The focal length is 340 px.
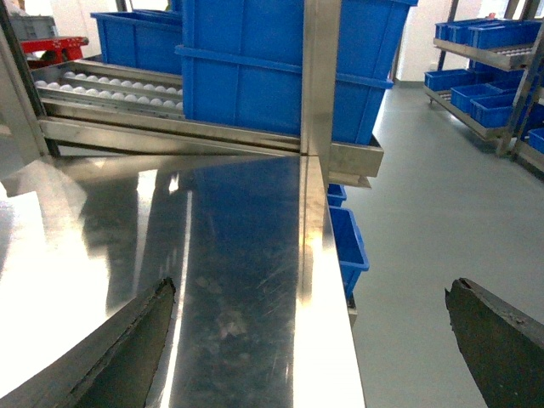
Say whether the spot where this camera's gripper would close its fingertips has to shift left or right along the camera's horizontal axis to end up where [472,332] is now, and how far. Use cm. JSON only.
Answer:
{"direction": "right", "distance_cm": 4.1}

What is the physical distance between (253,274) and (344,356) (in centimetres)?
14.6

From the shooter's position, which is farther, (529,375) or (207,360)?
(207,360)

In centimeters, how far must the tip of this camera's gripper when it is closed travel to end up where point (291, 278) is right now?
31.3

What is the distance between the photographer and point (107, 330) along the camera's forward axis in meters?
0.080

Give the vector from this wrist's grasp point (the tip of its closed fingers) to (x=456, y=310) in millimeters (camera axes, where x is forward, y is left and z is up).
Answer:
(-5, -42, -5)

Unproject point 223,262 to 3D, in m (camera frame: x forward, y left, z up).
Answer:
(0.435, 0.069, -0.064)

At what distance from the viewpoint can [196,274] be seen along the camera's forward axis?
16.33 inches

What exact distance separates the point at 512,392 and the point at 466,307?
0.021 m

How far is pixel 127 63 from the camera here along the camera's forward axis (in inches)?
46.78

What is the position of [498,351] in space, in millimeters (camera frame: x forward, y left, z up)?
(78, -51, -32)

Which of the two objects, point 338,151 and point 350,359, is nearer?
point 350,359

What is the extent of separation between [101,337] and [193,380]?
0.248 meters

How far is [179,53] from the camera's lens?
72.4 centimetres

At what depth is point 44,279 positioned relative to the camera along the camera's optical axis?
40.6 centimetres

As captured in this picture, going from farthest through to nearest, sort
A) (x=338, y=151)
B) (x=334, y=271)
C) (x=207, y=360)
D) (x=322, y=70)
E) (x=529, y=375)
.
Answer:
(x=338, y=151), (x=322, y=70), (x=334, y=271), (x=207, y=360), (x=529, y=375)

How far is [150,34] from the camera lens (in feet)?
3.730

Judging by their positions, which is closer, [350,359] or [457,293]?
[457,293]

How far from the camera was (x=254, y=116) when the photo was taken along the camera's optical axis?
0.802 m

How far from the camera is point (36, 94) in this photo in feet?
2.387

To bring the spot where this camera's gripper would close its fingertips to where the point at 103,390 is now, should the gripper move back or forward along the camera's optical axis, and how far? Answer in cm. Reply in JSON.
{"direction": "back", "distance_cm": 3.0}

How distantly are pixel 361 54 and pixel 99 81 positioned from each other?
2.698 ft

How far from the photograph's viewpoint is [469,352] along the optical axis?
0.300 ft

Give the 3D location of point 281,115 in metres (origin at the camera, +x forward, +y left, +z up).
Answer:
(0.794, -0.009, 0.225)

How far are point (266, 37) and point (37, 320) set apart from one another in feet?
2.099

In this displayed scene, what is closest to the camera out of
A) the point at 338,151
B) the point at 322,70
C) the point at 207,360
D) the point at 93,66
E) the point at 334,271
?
the point at 207,360

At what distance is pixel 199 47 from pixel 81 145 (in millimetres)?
347
